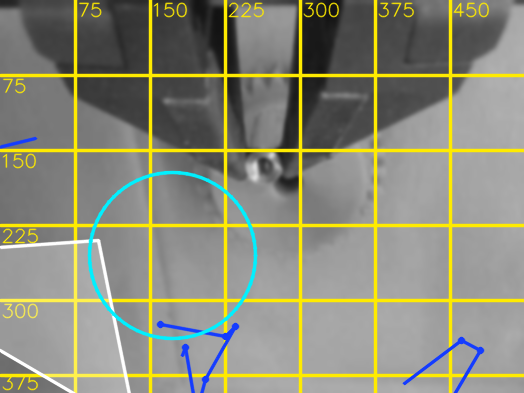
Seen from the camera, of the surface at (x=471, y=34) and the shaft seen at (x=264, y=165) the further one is the shaft seen at (x=264, y=165).
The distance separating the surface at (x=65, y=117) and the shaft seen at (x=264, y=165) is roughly 6.1 in.
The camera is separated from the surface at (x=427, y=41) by 2.9 in.
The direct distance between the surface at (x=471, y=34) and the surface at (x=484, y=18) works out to 0.1 in.
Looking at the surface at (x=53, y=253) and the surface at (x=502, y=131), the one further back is the surface at (x=53, y=253).
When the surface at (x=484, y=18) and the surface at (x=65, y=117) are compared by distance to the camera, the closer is the surface at (x=484, y=18).
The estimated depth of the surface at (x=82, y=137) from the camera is 10.9 in.
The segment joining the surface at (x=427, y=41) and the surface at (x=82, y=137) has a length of 9.2 in.
